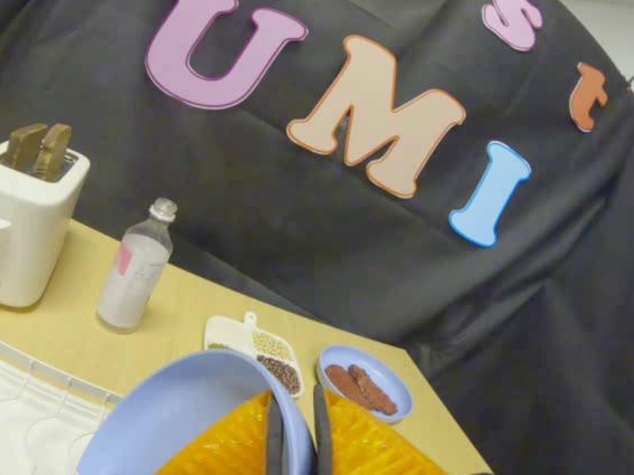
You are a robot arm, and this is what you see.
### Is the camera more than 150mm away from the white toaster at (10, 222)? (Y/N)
Y.

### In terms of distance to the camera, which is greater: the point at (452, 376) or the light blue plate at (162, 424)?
point at (452, 376)

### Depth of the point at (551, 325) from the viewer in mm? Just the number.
891

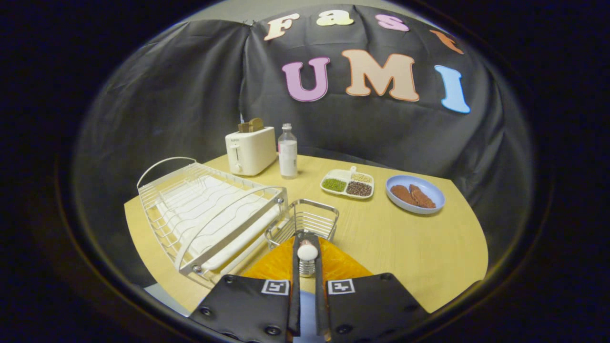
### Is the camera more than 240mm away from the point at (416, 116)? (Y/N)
Y.

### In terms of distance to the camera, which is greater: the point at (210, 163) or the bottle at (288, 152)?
point at (210, 163)

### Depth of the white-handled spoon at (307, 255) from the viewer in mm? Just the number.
102

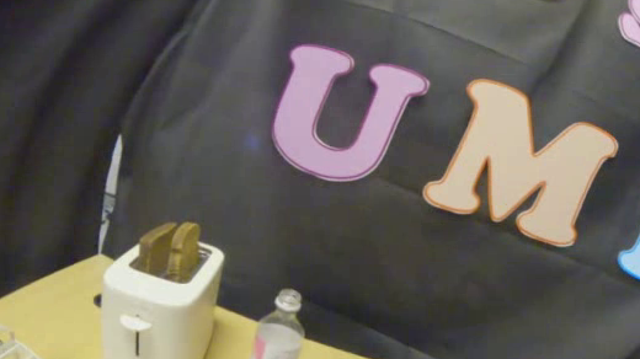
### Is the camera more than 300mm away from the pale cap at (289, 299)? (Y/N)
Y.

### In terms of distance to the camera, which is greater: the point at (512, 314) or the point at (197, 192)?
point at (197, 192)

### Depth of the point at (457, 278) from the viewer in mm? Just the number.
717

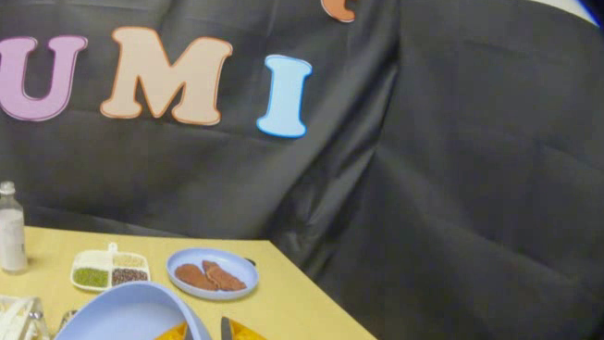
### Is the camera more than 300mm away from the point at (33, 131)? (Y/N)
Y.

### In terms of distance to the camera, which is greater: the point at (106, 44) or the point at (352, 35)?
point at (352, 35)

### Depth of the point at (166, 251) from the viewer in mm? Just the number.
613

